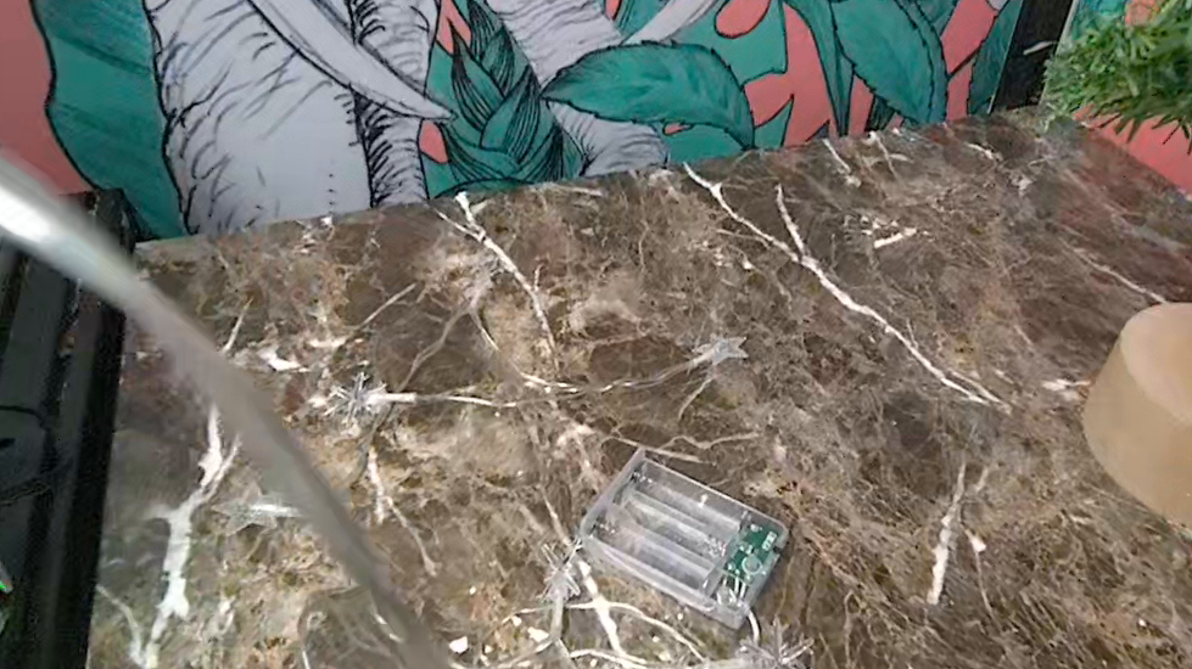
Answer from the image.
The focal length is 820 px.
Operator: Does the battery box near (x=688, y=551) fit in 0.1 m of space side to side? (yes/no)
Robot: Yes.
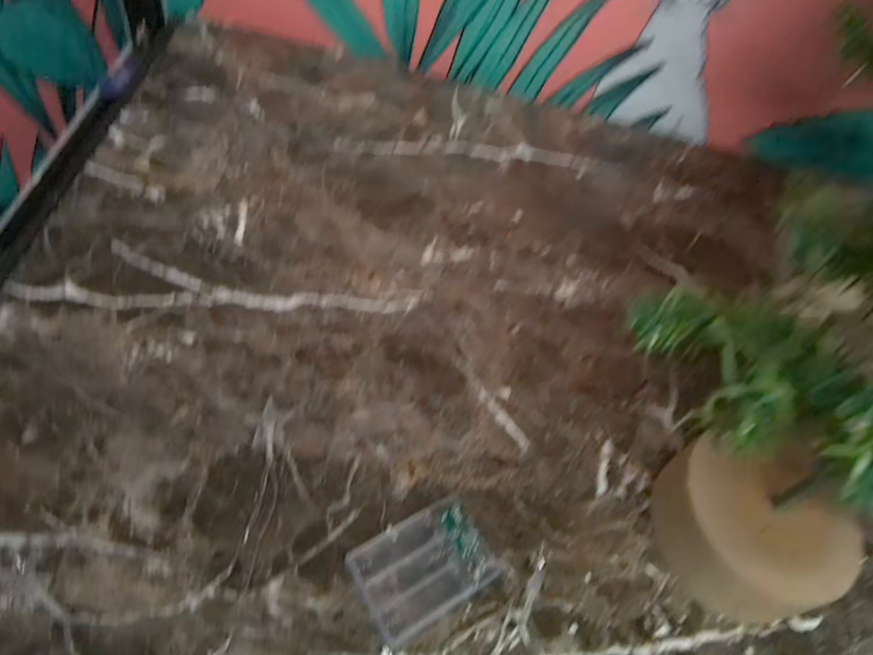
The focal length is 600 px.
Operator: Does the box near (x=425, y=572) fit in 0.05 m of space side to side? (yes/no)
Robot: No.
